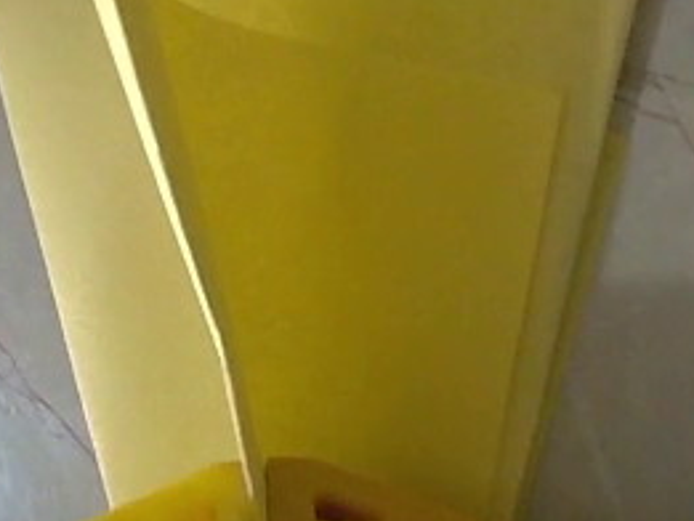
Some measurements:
Query: What distance is the surface at (546,195) from the camera at, in millimetres? Roughly is fine. Number only.
Result: 85
Query: Estimate how far from the lens the surface at (674,216) is. Measure in millimetres. Roughly is fine. Number only.
Result: 80
Query: From where this photo was taken, how far away is the surface at (636,482), in millimetres? Roughly is fine. Number only.
Result: 83
Query: please estimate depth for the surface at (424,307)
Measure in millimetres. Roughly is fine. Number only.
Result: 92
Query: Camera-to-surface at (594,437) range, in millimetres? Roughly is fine. Number only.
Result: 85
Query: From this vantage point, how far off is the surface at (684,1), in millimetres? Roughly is fine. Number only.
Result: 79
Query: How far away from the viewer does the surface at (150,503) sit, in millimetres? Roughly is fine. Number only.
Result: 84
Query: Any idea how far the surface at (674,216) is from the surface at (150,503), in millimetres? Roughly is fine. Number only.
Result: 46
